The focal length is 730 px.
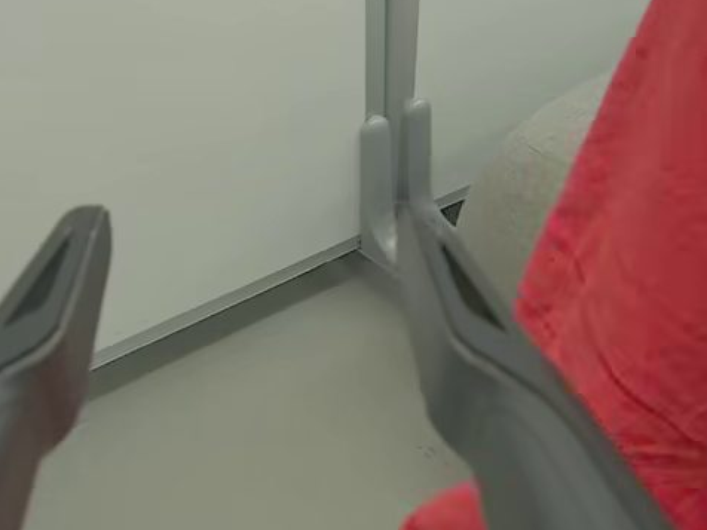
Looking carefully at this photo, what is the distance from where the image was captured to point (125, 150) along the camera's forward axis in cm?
64.3

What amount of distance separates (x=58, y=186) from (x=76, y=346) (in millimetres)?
586

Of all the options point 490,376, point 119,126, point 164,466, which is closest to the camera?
point 490,376

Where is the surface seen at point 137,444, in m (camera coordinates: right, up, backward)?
(-0.221, -0.186, -0.740)

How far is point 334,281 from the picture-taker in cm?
96.0

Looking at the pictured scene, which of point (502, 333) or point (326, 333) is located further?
point (326, 333)

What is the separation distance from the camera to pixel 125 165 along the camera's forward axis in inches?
25.63

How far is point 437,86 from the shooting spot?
88.6 cm

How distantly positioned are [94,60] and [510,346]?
580 mm

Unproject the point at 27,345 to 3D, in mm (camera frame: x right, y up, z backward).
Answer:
(-34, -9, -73)

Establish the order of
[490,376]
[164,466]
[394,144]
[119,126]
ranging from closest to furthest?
[490,376] < [119,126] < [164,466] < [394,144]

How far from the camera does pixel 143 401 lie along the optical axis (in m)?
0.785

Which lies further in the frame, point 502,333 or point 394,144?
point 394,144

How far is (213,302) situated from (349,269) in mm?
234

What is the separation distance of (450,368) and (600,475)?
0.068ft

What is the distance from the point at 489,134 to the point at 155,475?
1.984ft

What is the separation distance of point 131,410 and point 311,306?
0.851ft

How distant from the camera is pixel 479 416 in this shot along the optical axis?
84 mm

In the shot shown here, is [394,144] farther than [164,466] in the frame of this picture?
Yes

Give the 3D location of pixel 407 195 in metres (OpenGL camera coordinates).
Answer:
(0.067, 0.089, -0.922)

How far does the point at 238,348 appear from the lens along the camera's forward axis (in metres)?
0.855

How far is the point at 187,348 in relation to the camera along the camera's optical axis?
85.2 centimetres

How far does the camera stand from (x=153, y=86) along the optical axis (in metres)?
0.633
